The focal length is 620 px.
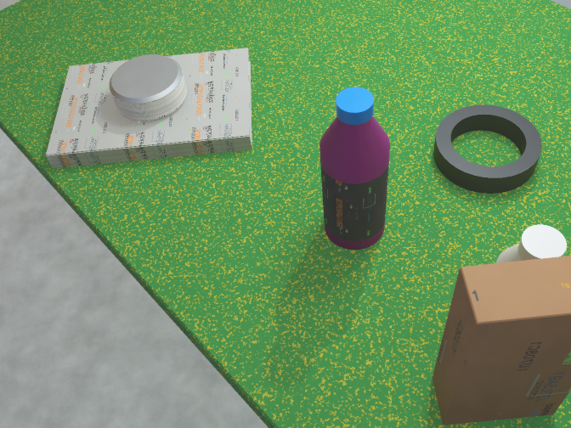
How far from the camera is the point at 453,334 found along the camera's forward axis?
0.42 metres

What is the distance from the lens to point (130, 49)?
2.729ft

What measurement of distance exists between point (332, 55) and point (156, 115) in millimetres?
242

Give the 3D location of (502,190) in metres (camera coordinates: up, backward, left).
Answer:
(0.024, -0.626, -0.220)

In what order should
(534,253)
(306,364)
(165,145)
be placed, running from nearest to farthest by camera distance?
(534,253)
(306,364)
(165,145)

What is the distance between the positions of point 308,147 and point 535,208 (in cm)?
24.6

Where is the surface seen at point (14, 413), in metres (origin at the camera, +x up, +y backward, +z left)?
(-0.419, -1.294, 0.570)

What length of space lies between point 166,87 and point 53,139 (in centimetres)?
14.4

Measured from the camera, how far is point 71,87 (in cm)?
75.9

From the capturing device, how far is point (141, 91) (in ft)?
2.26

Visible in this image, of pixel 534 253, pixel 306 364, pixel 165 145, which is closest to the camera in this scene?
pixel 534 253

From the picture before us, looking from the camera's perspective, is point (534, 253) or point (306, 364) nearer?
point (534, 253)

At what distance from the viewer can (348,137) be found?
0.50 m

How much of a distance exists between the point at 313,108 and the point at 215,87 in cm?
12.0

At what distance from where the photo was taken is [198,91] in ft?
2.40

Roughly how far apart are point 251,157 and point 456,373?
354mm

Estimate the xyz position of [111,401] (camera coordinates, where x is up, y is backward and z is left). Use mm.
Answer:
(-393, -1291, 365)

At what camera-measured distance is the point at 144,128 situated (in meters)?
0.70

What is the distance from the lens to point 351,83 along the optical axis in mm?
751

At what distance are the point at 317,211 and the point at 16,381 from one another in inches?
39.61

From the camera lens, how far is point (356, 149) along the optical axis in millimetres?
502
